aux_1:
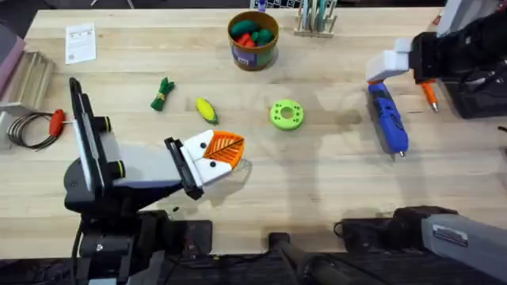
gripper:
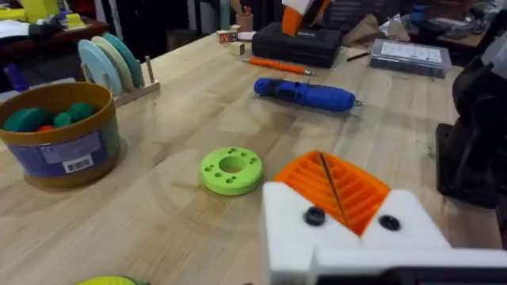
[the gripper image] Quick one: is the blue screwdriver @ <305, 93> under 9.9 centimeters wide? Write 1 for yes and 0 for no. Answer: 1
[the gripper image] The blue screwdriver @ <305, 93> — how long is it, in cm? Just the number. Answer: 20.9
